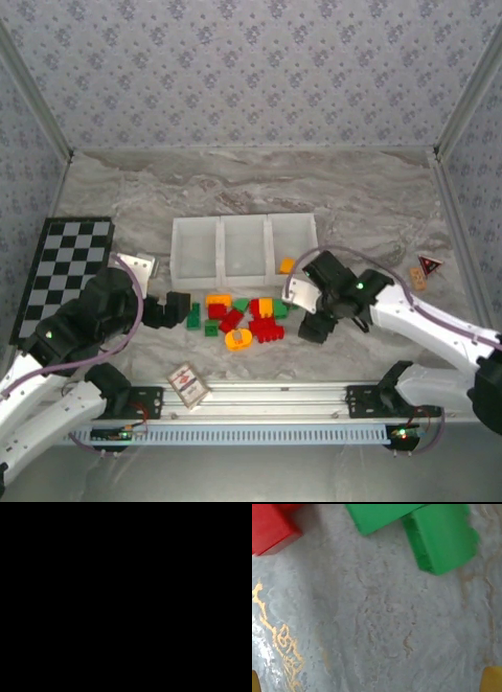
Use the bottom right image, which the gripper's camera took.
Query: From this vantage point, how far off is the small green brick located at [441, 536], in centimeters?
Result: approx. 13.0 centimeters
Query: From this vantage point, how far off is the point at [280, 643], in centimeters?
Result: approx. 16.1 centimeters
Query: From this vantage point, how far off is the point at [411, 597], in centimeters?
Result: approx. 16.5 centimeters
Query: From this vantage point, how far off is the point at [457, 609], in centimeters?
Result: approx. 16.9 centimeters
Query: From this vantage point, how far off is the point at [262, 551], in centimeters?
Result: approx. 12.1 centimeters
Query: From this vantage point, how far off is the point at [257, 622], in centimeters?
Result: approx. 15.8 centimeters
